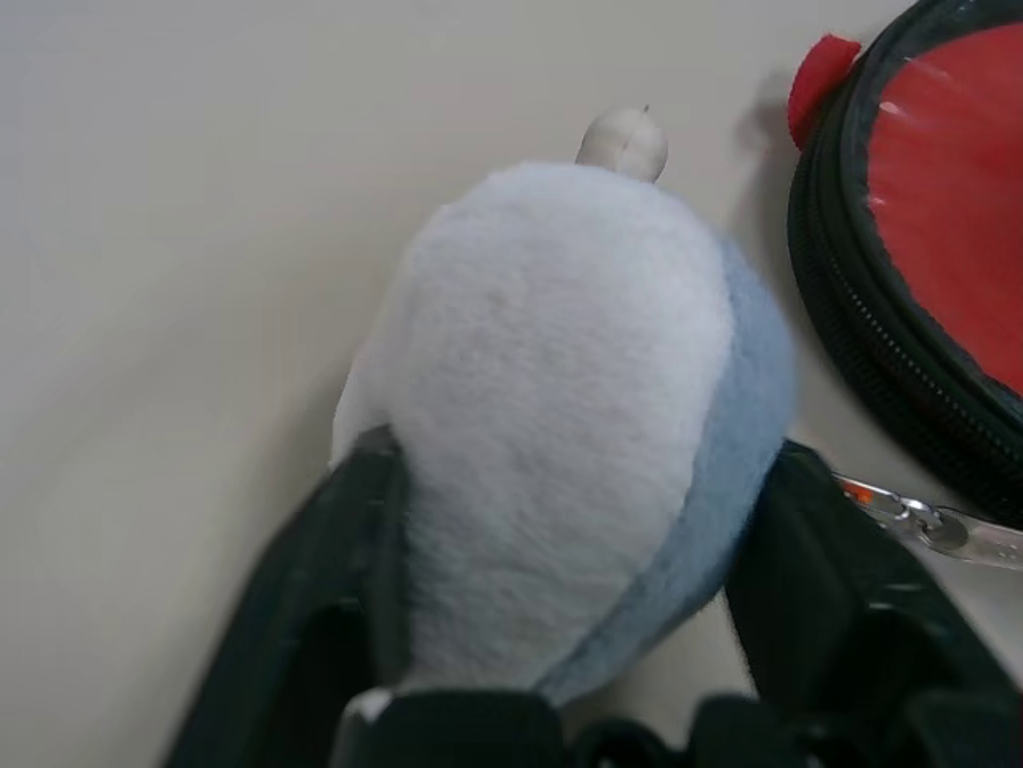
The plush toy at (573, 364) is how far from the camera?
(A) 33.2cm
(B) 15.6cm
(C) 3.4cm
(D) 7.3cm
D
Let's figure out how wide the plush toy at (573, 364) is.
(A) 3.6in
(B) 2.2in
B
